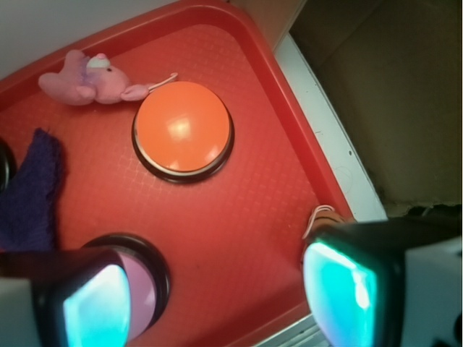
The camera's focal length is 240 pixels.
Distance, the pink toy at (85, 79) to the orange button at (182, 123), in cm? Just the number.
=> 8.3
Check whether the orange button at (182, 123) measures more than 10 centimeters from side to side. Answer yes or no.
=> No
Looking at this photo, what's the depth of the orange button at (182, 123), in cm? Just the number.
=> 17.7
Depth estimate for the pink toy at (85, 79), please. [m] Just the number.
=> 0.177
